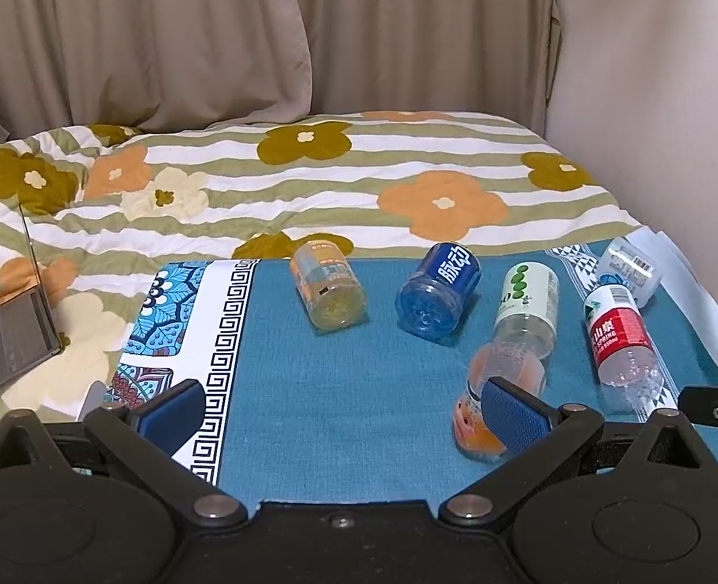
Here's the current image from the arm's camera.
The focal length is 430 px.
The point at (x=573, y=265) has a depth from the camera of 20.0 inches.
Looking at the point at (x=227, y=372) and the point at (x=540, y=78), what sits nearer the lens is the point at (x=227, y=372).
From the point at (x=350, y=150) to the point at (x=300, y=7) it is 21.4 inches.
